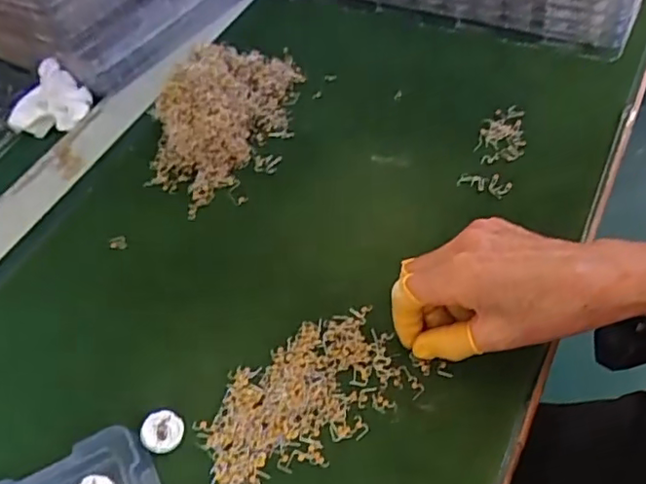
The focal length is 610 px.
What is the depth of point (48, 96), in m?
0.53
